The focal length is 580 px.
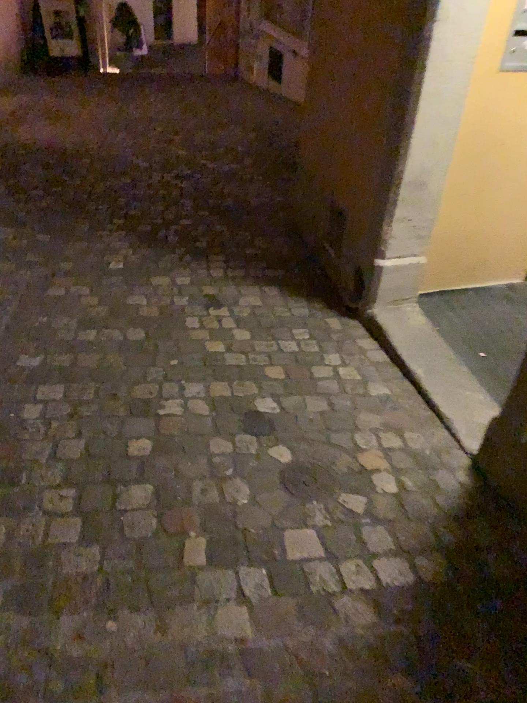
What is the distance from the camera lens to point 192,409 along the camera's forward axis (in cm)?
204

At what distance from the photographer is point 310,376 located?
7.40ft

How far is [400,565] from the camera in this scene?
5.00ft

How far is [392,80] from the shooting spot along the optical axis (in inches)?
89.8

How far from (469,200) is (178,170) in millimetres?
2697

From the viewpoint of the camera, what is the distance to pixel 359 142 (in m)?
2.51

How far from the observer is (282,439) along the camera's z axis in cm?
194

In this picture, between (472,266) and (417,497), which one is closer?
(417,497)

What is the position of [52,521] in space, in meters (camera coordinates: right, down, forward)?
(-0.56, 0.47, 1.55)

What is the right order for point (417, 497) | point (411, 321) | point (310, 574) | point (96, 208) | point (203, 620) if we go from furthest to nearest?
1. point (96, 208)
2. point (411, 321)
3. point (417, 497)
4. point (310, 574)
5. point (203, 620)

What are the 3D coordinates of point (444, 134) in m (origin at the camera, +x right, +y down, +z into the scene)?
(0.69, -0.79, 2.20)

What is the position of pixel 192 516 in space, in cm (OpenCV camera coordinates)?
(-19, 48, 162)

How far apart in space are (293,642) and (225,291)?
1.81 m

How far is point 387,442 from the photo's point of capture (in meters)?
1.95

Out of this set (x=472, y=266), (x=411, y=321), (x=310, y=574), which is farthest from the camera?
(x=472, y=266)

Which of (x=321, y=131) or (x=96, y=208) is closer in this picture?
(x=321, y=131)

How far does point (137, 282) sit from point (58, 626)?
1.82 metres

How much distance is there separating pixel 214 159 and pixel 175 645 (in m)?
4.23

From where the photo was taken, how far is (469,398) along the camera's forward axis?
212 cm

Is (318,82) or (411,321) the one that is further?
(318,82)

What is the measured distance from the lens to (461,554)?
1.57 metres

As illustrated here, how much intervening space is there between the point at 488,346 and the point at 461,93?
1.00 metres

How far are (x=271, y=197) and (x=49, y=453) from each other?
2872 millimetres
